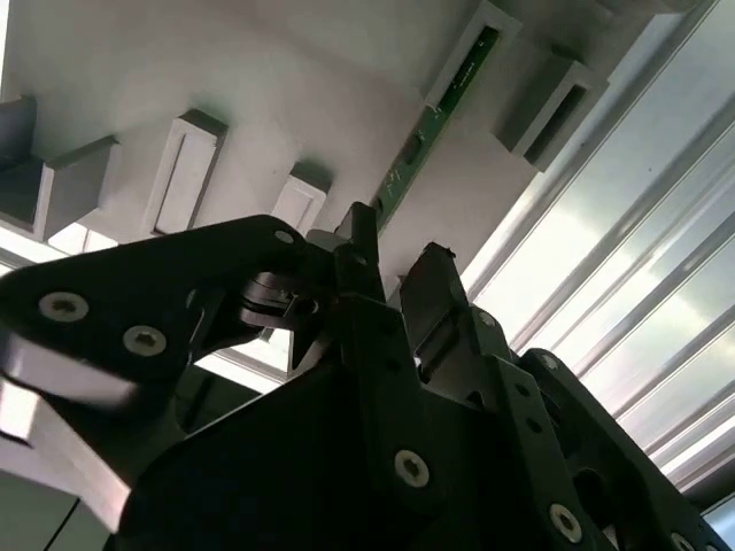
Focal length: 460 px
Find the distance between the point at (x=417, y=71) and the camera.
170 millimeters
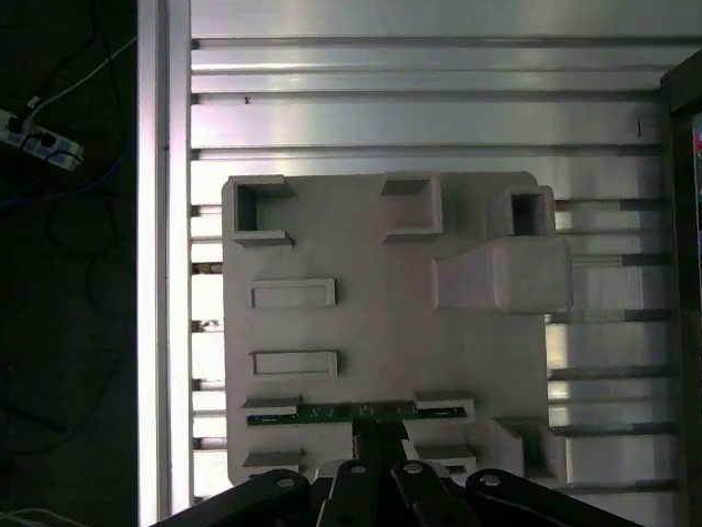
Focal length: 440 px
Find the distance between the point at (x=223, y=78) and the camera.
310 millimeters
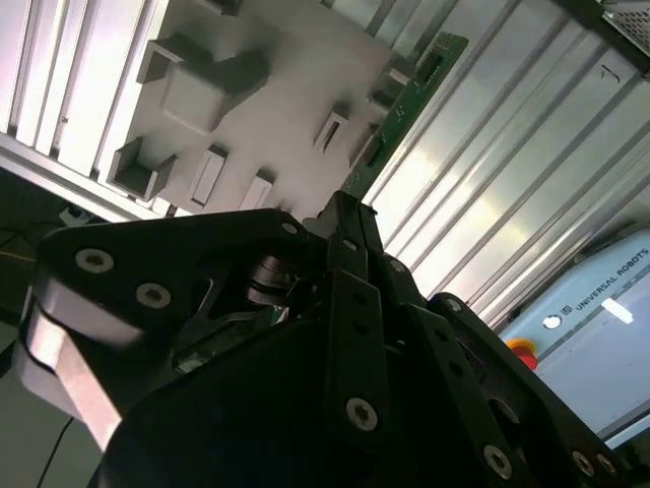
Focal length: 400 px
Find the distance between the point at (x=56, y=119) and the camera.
363 millimeters
